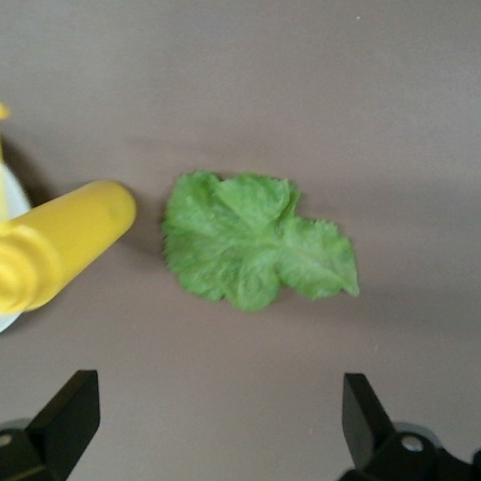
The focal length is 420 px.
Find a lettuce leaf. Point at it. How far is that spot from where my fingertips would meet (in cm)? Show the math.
Where the fingertips would meet: pixel (224, 382), depth ≈ 16.4 cm
Lettuce leaf: pixel (238, 244), depth ≈ 33.5 cm
Ahead = object depth - fingertip depth = 33.5 - 16.4 = 17.1 cm
Right of the fingertips ≈ 0.0 cm
Down from the fingertips ≈ -4.9 cm
Distance = √(ahead² + right² + down²) = √(17.1² + 0.0² + (-4.9)²) = 17.8 cm
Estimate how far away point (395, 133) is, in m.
0.322
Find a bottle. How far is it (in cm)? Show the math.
Location: (23, 260)
Opposite edges: (21, 216), (55, 293)
Size in the image = √((55 - 21)² + (293 - 216)²) = 84 px
Actual size ≈ 4.3 cm
Distance from the camera = focal length × actual size / size in the image = 420 × 4.3 / 84 = 21.5 cm
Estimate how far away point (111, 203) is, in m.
0.295
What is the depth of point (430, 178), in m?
0.331
